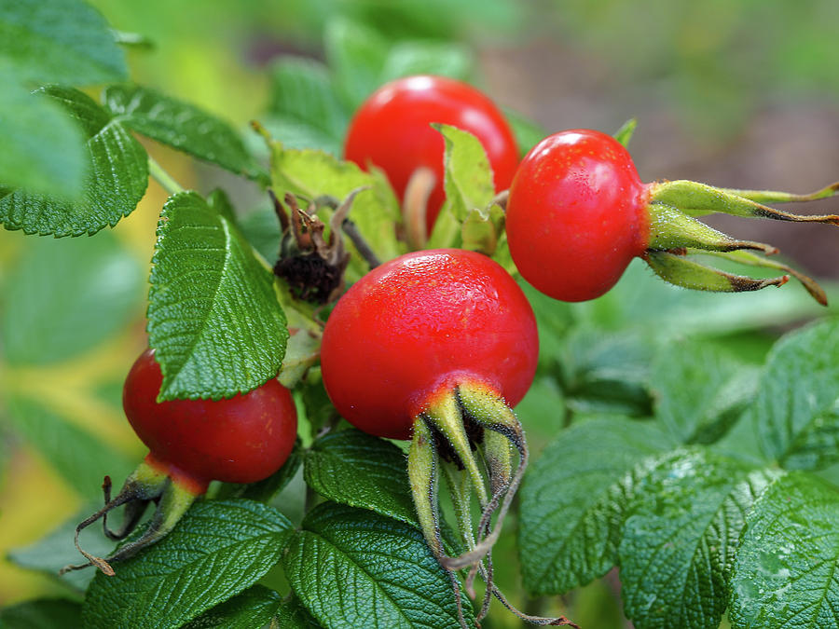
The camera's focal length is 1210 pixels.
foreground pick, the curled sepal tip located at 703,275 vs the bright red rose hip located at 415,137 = The curled sepal tip
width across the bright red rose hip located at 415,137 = 0.024 m
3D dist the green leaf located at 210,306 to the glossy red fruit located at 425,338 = 0.024 m
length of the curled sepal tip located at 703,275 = 0.016 m
